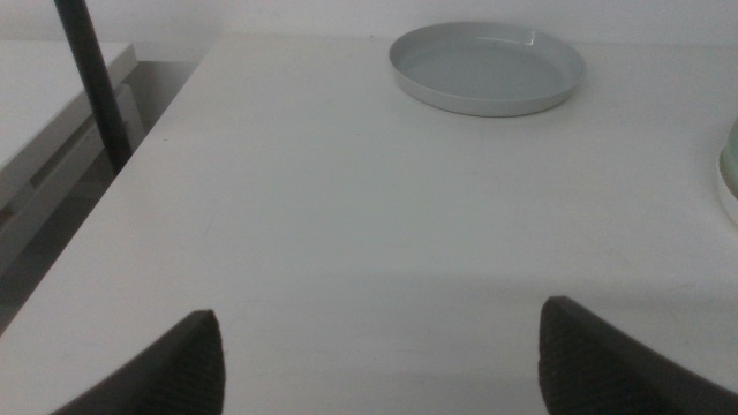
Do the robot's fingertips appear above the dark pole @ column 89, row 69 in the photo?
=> no
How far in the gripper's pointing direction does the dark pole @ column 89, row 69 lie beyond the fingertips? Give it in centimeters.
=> 28.5
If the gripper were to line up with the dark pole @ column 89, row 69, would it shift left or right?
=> left
